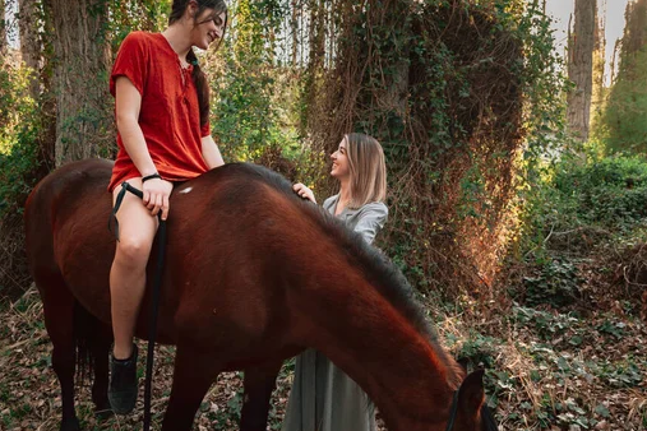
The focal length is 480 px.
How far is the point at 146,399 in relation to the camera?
87.5 inches

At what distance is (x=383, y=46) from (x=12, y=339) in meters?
5.33

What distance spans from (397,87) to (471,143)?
49.0 inches

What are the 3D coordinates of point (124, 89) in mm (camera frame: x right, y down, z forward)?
(-915, -578, 2216)

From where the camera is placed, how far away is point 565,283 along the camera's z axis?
6.59m

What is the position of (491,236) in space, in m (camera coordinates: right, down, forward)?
(2.19, 0.27, 6.17)

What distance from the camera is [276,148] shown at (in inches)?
267

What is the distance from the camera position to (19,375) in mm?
4527

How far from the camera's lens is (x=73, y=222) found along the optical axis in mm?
2788

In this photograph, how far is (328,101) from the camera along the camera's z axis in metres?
5.84

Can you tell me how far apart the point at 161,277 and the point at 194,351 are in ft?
1.23

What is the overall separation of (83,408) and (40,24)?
4.73 m

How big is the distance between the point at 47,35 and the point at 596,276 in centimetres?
800

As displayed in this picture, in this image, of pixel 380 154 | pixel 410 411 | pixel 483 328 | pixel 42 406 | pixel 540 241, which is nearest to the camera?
pixel 410 411

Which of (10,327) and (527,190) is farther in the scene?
(527,190)

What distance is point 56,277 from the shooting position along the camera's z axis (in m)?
3.18

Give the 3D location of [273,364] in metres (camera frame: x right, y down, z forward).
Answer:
(-0.23, 0.70, 2.25)

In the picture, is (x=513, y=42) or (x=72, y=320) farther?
(x=513, y=42)

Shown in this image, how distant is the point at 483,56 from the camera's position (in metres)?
6.01

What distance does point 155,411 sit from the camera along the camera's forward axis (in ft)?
12.4

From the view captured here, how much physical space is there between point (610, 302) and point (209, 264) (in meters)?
5.89

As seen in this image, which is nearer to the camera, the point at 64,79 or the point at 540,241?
the point at 64,79

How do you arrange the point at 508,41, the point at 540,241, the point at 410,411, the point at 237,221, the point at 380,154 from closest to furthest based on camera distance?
the point at 410,411 → the point at 237,221 → the point at 380,154 → the point at 508,41 → the point at 540,241
